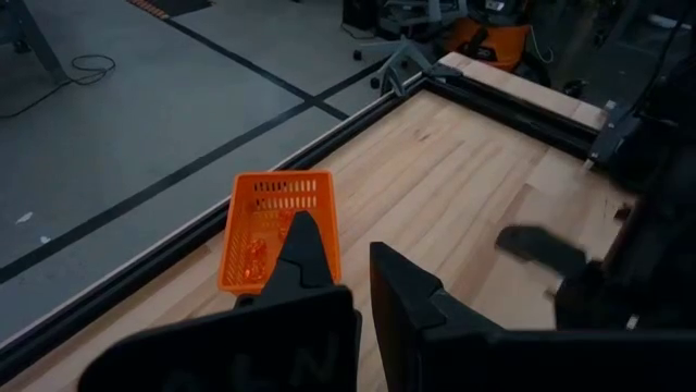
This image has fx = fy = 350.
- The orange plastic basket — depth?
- about 44.6 cm
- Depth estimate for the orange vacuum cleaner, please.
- about 227.0 cm
